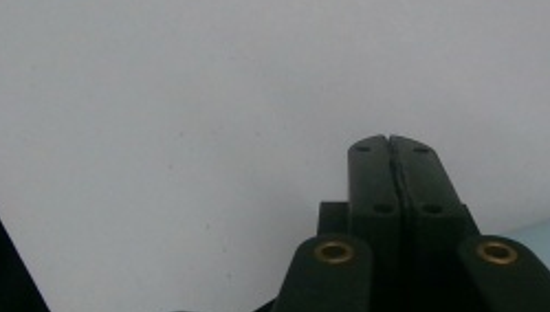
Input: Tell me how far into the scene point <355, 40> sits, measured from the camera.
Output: It's 15.9 centimeters away.
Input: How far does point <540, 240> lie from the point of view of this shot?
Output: Its depth is about 9.0 centimeters.
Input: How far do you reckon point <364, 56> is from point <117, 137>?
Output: 8.0 centimeters or so.
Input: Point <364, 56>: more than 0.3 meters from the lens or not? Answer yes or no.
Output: No.
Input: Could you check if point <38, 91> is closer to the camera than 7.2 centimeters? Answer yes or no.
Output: No.
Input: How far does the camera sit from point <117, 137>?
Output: Maybe 15.2 centimeters.
